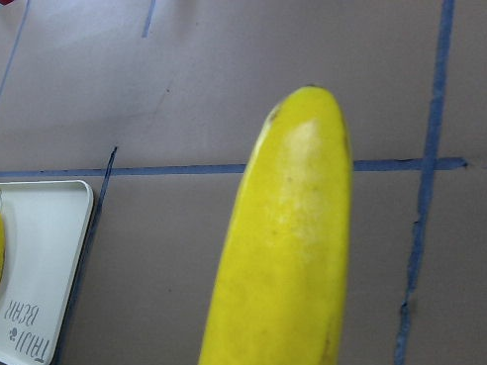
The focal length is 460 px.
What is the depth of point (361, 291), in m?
0.372
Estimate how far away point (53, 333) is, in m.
0.590
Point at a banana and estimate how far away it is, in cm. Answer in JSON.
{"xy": [267, 363], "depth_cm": 11.8}
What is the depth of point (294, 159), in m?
0.137
